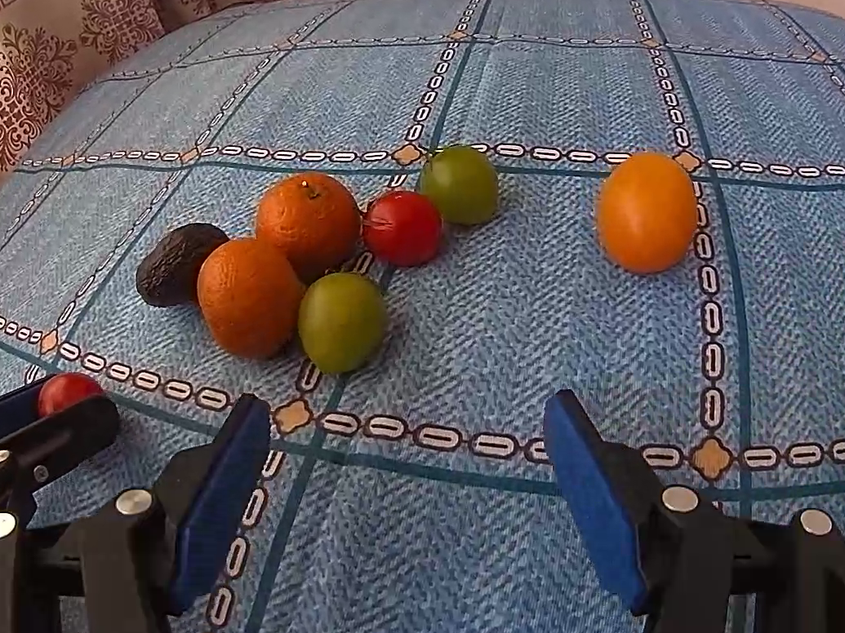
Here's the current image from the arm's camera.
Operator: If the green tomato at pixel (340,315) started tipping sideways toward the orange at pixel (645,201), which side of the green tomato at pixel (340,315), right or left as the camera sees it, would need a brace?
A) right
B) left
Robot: A) right
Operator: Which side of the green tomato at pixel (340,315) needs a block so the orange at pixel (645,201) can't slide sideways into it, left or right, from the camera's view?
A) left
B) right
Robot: B) right
